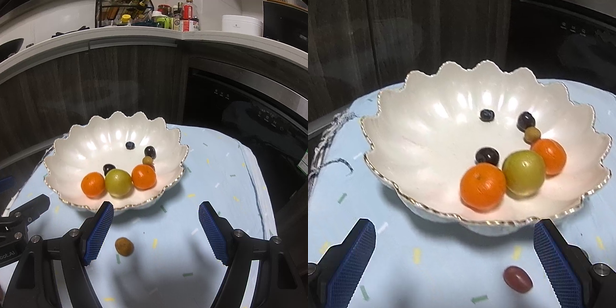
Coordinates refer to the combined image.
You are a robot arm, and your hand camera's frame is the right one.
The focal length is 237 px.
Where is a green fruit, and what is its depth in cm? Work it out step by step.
Position in the image: (523, 173)
Edge pixels: (519, 150), (530, 197)
Apparent size = sqrt((530 - 519)**2 + (197 - 150)**2) = 48 px
Real size ~ 5.0 cm
Depth = focal length * real size / apparent size = 237 * 5.0 / 48 = 24.7 cm
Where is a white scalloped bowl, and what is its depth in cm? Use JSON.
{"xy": [426, 136], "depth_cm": 31.7}
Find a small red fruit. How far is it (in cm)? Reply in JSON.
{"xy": [517, 279], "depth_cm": 18.0}
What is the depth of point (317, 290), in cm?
6.1
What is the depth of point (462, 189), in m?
0.228
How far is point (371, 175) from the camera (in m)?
0.277
